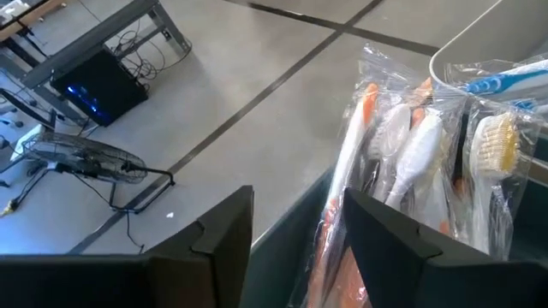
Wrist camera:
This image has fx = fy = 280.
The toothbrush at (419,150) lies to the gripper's right.
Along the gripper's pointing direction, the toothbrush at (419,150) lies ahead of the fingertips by 0.021 m.
